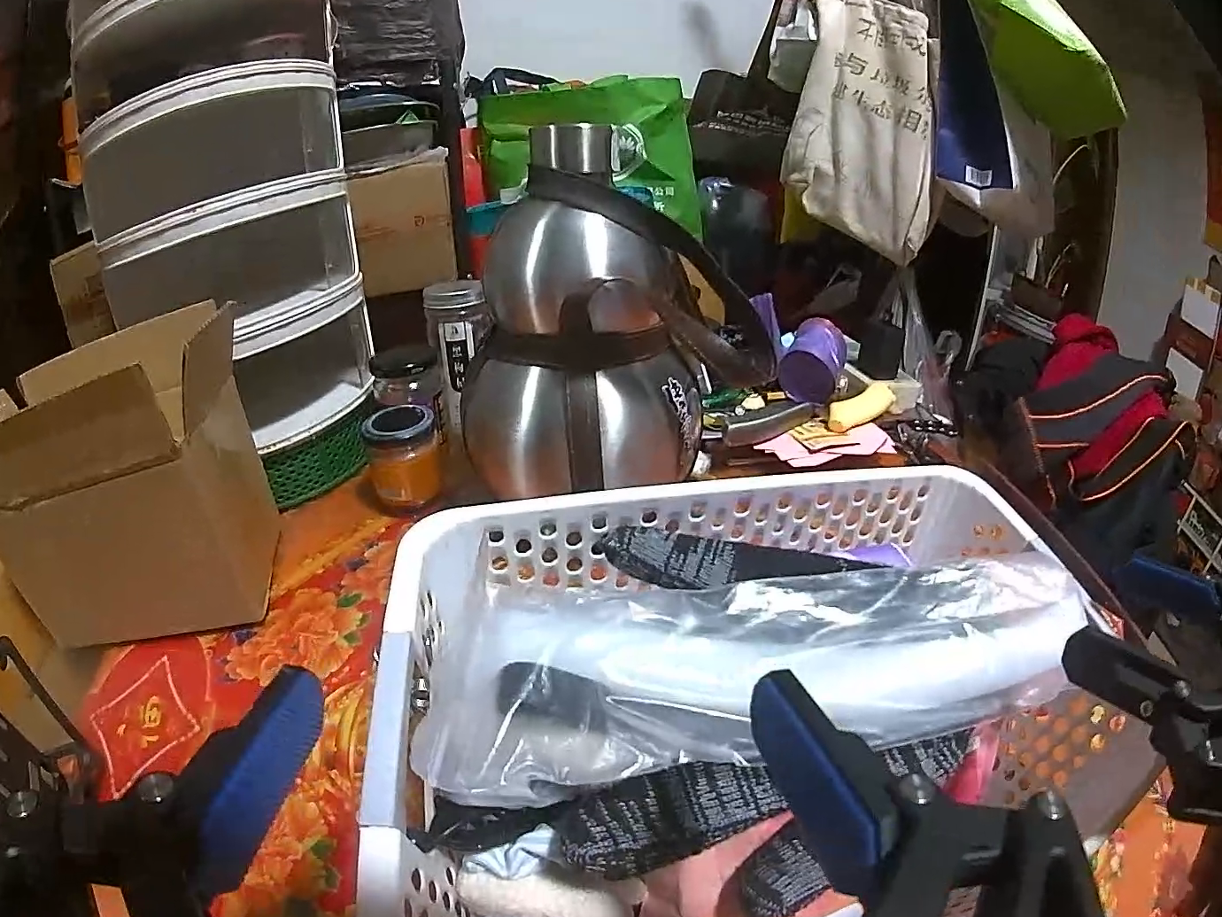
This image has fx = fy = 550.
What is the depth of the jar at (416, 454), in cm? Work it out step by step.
Real size ~ 5.7 cm
Endpoints: (369, 464), (442, 450)
Size in the image = sqrt((442 - 369)**2 + (464 - 450)**2) = 74 px
Depth = focal length * real size / size in the image = 550 * 5.7 / 74 = 42.4 cm
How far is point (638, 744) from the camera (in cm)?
14.1
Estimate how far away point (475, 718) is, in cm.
14.6
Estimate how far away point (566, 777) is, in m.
0.14
